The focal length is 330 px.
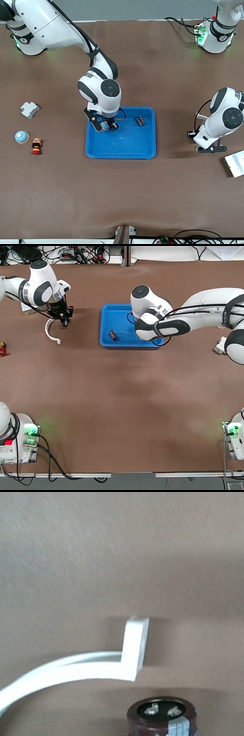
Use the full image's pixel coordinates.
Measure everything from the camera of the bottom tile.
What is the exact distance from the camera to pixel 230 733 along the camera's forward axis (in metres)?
0.165

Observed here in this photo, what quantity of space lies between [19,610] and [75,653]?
0.033 m

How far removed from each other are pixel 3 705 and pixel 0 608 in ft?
0.156

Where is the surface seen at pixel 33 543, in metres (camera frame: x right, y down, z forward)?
(-0.040, -0.032, 0.166)

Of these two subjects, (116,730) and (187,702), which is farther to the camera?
(116,730)

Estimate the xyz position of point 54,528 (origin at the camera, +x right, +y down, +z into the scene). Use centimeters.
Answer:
(-3.0, -3.9, 16.3)

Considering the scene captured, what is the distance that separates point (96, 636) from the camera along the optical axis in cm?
16.8

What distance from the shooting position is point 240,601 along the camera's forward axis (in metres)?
0.154

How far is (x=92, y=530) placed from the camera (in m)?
0.160

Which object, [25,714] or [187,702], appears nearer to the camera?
[187,702]

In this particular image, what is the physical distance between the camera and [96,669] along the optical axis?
0.144m

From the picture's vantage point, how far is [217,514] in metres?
0.150

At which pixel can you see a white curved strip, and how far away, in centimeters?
(10, 699), 15.2 centimeters

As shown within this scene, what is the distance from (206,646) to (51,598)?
0.079 metres

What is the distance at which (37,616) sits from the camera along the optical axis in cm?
17.1

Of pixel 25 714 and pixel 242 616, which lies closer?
pixel 242 616

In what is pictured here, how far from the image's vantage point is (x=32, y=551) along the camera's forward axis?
16.6cm

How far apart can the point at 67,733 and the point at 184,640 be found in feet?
0.263
